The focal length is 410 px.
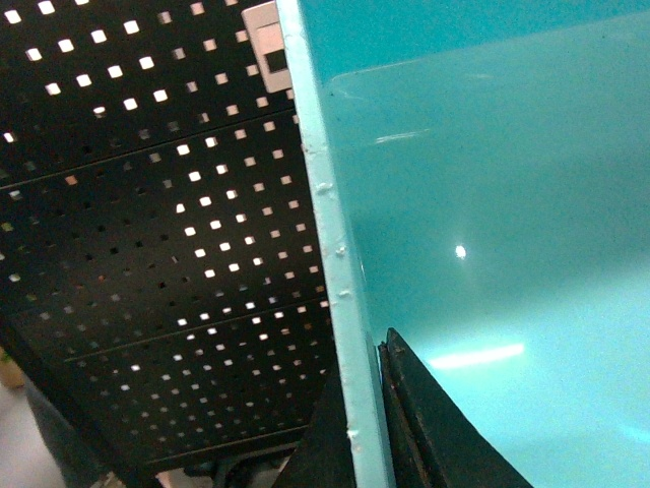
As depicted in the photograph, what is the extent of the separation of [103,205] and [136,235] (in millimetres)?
52

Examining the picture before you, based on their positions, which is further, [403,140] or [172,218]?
[172,218]

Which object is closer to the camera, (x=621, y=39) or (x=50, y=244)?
(x=621, y=39)

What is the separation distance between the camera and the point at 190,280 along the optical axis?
0.569 m

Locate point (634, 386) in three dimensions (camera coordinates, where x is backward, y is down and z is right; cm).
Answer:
(-14.9, 4.9, 10.9)

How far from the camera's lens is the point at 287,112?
0.459 metres

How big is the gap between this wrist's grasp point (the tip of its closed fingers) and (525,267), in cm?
9.3

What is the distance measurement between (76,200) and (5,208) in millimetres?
121

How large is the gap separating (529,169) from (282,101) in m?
0.343

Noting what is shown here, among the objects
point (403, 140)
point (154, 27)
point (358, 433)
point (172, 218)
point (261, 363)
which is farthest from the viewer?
point (261, 363)

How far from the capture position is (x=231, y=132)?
46.8 centimetres

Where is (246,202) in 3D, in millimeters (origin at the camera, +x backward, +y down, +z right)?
(-518, -64, -111)

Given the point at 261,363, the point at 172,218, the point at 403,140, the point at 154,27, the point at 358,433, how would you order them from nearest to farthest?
the point at 358,433
the point at 403,140
the point at 154,27
the point at 172,218
the point at 261,363

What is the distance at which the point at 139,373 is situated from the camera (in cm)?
64.1

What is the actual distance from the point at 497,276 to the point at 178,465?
765 millimetres

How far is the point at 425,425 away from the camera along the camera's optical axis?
7.0 cm

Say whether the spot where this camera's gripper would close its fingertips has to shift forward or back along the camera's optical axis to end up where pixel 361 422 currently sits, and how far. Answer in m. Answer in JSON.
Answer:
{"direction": "back", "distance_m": 0.034}

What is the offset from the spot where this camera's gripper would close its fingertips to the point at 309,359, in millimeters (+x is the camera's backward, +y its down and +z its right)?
(-564, 149, -50)

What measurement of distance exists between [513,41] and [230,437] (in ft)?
2.438

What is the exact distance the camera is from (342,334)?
69mm

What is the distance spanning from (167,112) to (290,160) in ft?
0.477

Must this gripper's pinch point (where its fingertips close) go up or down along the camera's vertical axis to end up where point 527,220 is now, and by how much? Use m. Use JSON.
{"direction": "up", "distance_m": 0.036}

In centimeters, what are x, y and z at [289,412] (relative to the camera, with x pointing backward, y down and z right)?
(-71.6, 27.7, -7.8)

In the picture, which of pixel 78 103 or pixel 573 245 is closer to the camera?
pixel 573 245

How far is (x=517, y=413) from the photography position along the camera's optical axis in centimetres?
14.8

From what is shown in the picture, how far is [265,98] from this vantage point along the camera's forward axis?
17.61 inches

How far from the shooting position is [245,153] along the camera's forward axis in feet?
1.582
